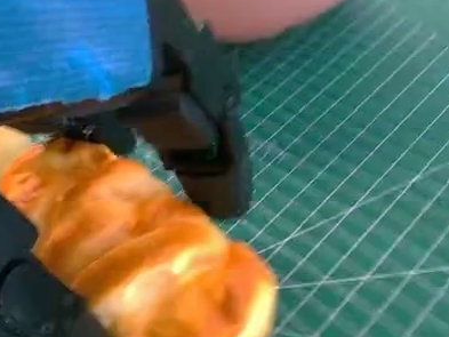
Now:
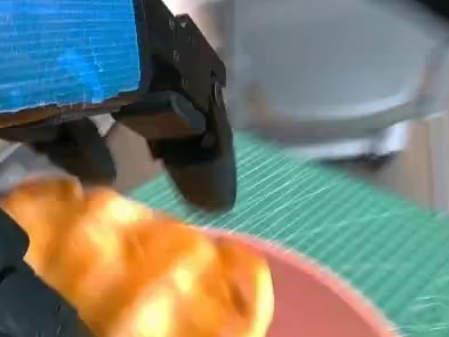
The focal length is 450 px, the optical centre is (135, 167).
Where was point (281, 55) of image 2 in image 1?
out of view
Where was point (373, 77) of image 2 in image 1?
out of view
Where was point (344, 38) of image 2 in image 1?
out of view
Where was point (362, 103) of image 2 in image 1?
out of view
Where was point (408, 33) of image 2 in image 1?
out of view
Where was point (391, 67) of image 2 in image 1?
out of view
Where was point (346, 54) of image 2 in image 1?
out of view
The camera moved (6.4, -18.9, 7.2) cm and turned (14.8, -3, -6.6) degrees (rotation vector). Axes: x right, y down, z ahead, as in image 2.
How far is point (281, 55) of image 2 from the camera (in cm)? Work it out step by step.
Same point in image 1: out of view, so can't triangulate
Depth by eye ≈ 95.9 cm
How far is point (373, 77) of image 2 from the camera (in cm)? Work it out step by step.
Same point in image 1: out of view, so can't triangulate
Depth by eye ≈ 95.4 cm
